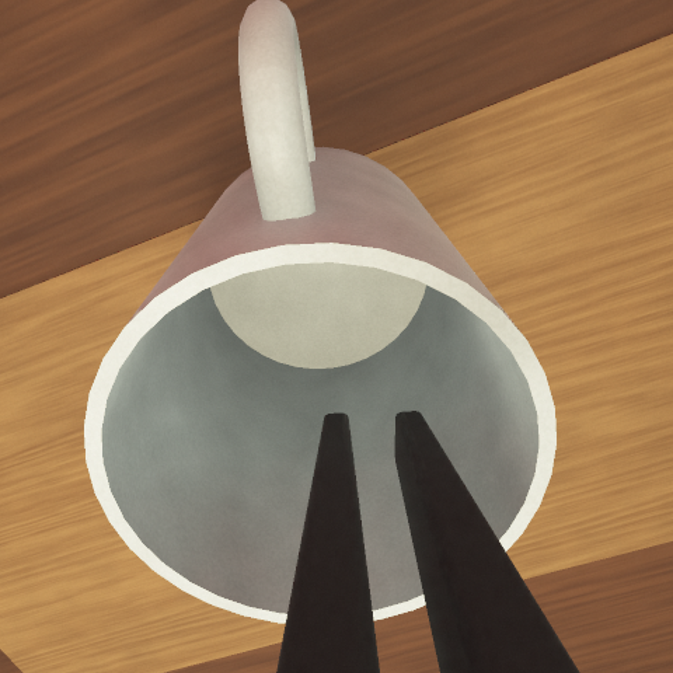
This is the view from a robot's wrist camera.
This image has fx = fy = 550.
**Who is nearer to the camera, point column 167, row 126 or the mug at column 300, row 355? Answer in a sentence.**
Looking at point column 167, row 126 and the mug at column 300, row 355, what sits nearer the lens is point column 167, row 126.

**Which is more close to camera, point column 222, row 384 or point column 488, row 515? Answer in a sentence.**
For point column 222, row 384 versus point column 488, row 515, closer to the camera is point column 488, row 515.

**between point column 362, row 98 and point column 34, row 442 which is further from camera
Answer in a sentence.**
As for point column 362, row 98 and point column 34, row 442, the farther away is point column 34, row 442.

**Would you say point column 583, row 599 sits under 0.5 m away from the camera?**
Yes.

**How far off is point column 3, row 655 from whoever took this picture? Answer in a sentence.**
The distance between the lens and point column 3, row 655 is 0.287 m.

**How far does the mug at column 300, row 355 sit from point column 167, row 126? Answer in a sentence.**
The mug at column 300, row 355 lies at a distance from point column 167, row 126 of about 0.091 m.

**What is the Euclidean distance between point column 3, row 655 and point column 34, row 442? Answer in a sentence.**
Between point column 3, row 655 and point column 34, row 442, the distance is 0.146 m.

